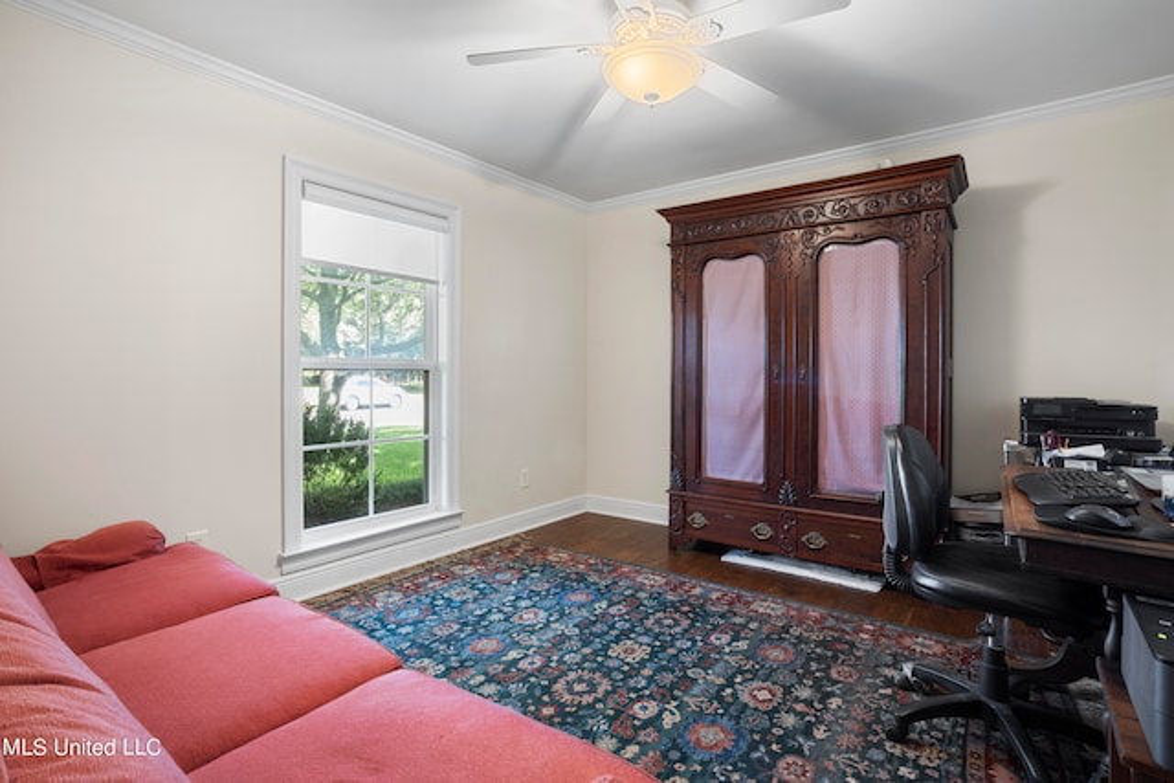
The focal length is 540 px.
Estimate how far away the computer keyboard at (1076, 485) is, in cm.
151.7
